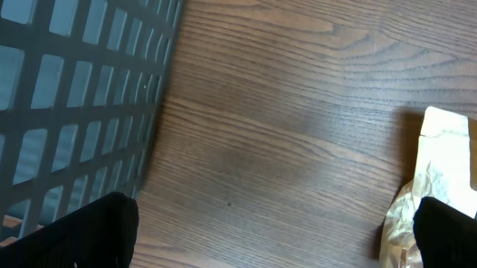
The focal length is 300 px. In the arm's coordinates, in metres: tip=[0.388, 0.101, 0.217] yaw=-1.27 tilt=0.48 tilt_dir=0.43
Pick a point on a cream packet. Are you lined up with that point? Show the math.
Cream packet: at (473, 155)
Going straight down, the gripper lands at: (285, 140)
Gap right in the image ~ 0.166 m
Gap up in the image ~ -0.005 m
Image right, in the arm's axes = (cos(yaw), sin(yaw)) = (cos(-1.27), sin(-1.27)) = (0.296, -0.955)
Image up, in the arm's axes = (-sin(yaw), cos(yaw)) = (0.955, 0.296)
Move = gap right * image right + gap up * image up = 0.166 * (0.296, -0.955) + (-0.005) * (0.955, 0.296) = (0.044, -0.160) m
New position = tip + move = (0.388, 0.101) + (0.044, -0.160) = (0.432, -0.059) m
Length of the move = sqrt(0.044**2 + (-0.160)**2) = 0.166 m
Lined up (within 0.02 m)? 0.166 >= 0.02, so no
